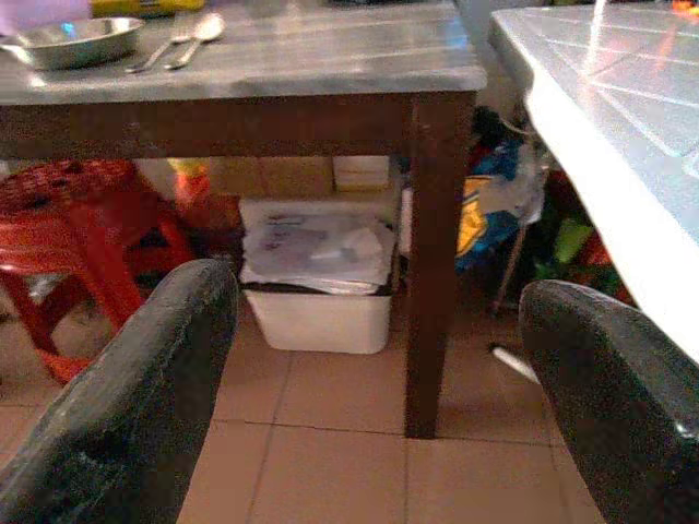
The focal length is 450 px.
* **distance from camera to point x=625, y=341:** 0.07 meters
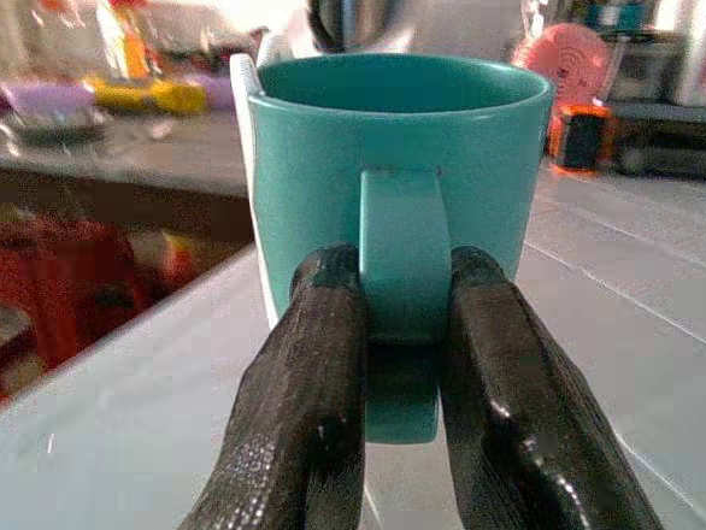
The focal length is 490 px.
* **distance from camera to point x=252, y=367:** 0.07 meters
